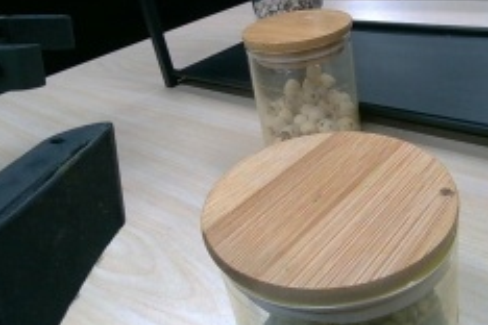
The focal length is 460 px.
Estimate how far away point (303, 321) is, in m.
0.112
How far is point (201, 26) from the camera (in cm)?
80.1
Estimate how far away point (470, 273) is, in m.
0.223
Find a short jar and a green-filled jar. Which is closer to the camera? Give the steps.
Short jar: pixel (303, 76), depth ~ 28.7 cm
Green-filled jar: pixel (330, 221), depth ~ 12.5 cm
Comparison: 12.5 < 28.7
Closer: green-filled jar
